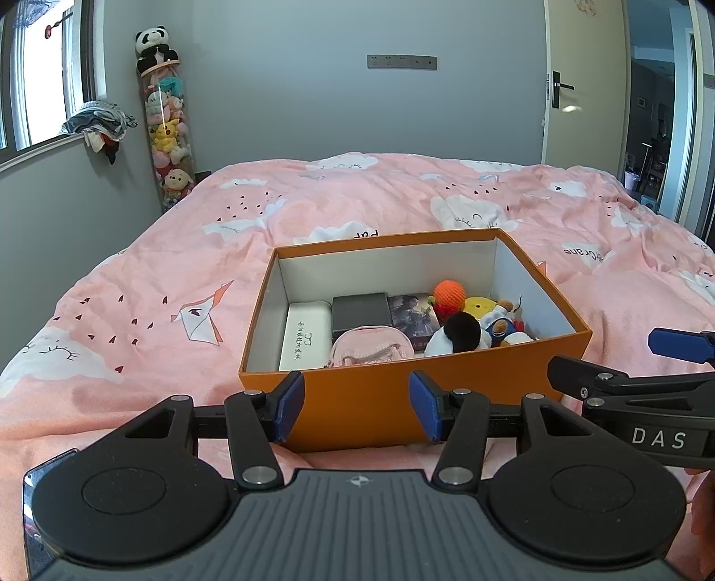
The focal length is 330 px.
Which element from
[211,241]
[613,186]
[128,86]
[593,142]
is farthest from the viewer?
[593,142]

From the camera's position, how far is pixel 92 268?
1.284 metres

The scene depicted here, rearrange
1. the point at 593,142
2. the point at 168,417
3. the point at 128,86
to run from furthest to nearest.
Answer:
the point at 593,142, the point at 128,86, the point at 168,417

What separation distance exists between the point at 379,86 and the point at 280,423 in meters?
2.121

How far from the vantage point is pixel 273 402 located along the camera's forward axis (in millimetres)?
107

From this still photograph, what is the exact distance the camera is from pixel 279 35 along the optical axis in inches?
60.03

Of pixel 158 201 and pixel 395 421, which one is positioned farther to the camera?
pixel 158 201

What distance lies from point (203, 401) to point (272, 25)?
7.092 ft

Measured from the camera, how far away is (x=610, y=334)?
26.2cm

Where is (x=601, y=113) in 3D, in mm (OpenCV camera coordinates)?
(1722, -1312, 1600)

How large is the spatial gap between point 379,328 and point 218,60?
216.4 centimetres

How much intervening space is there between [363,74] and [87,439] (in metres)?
2.131

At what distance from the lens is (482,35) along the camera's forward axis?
1484mm

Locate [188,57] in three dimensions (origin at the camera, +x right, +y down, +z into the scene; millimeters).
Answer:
(-1101, -1572, 1529)

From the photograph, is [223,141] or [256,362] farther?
[223,141]

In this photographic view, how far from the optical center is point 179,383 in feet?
1.104

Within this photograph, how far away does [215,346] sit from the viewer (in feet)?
1.275

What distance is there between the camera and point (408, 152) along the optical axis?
6.452ft

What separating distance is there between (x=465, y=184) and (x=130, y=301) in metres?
0.794

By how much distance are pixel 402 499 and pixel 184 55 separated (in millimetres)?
2469

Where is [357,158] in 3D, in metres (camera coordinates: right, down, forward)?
(-0.003, -0.527, 1.173)

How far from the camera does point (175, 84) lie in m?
1.540

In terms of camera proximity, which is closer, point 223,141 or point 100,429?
point 100,429
